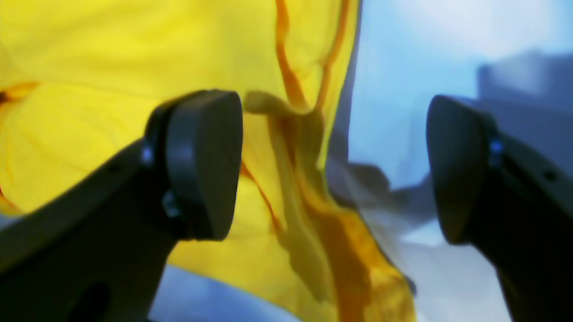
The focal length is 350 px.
distance from camera to the spot at pixel [102, 125] = 7.1 in
the spot at pixel [60, 81] range from camera = 7.1 in
distance camera to the t-shirt at [116, 34] = 5.8 in
the spot at pixel [389, 1] camera depth = 4.2 in
the spot at pixel [187, 294] z distance from camera = 9.8 in
farthest of the spot at pixel [406, 104] and the spot at pixel [442, 290] = the spot at pixel [442, 290]
